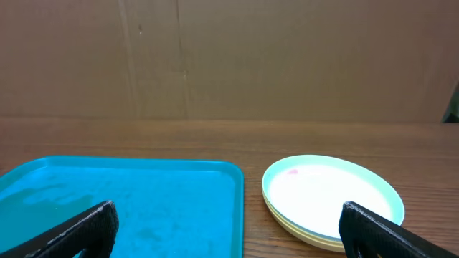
How far must I translate sideways so my jaws align with the tray located at (177, 196)? 8.0 cm left
What is the projected distance from the fingertips to the tray located at (177, 196) along the approach direction? 21.4 cm
